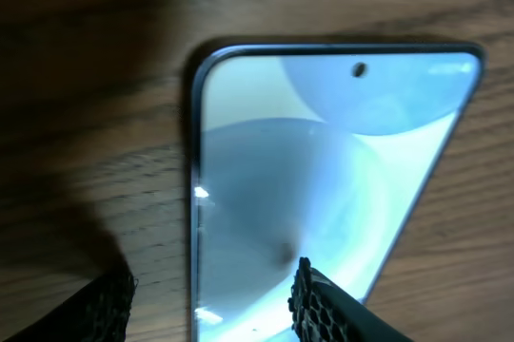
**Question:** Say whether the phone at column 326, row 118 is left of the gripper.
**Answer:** No.

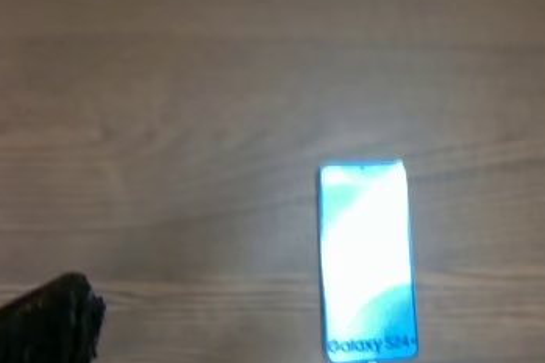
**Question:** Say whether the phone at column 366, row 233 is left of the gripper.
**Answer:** No.

